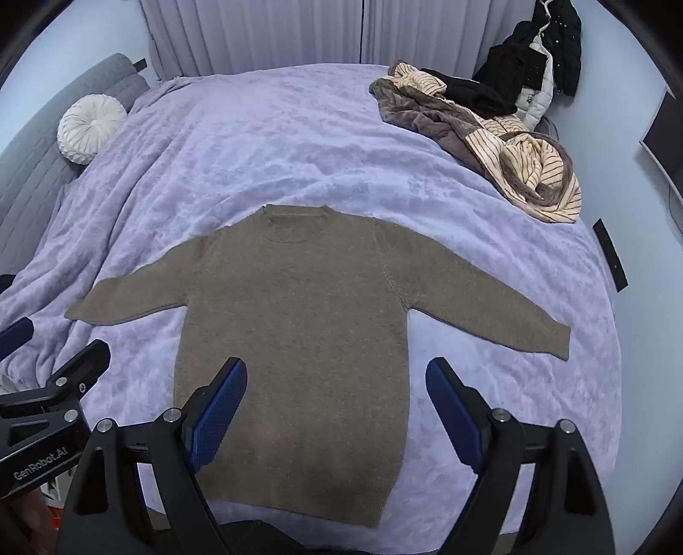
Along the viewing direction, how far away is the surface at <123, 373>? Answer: 391 mm from the camera.
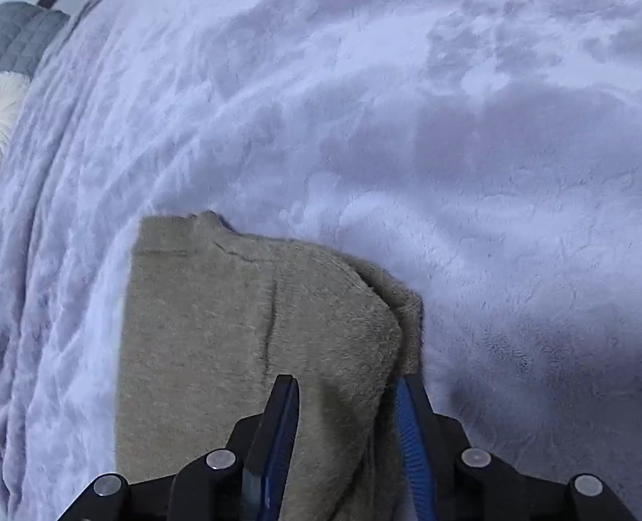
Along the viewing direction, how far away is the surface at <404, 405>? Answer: 103 mm from the camera.
